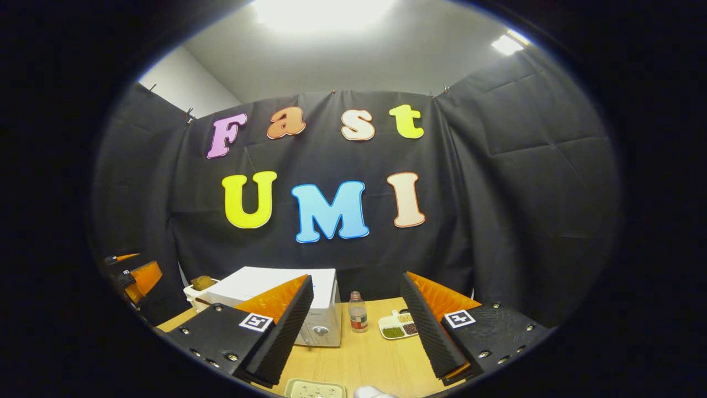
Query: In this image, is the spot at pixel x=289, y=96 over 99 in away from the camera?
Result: Nope
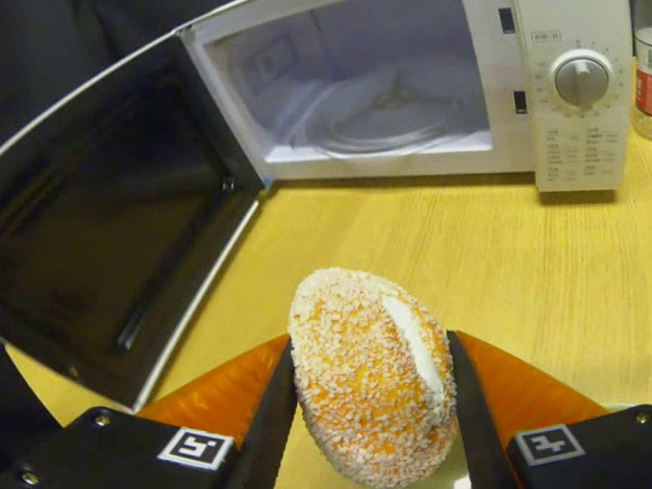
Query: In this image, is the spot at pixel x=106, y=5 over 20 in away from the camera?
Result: Yep
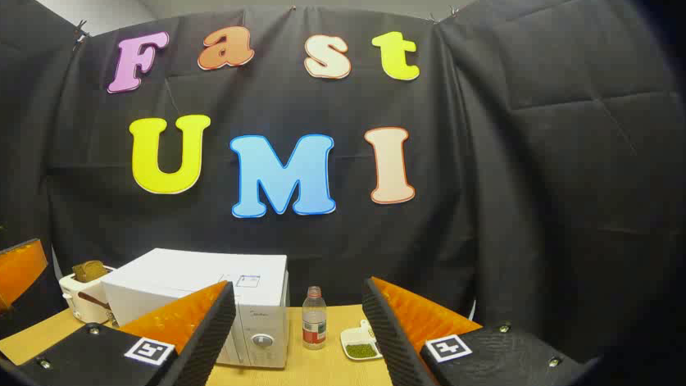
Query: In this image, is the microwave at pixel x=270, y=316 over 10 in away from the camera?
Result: Yep
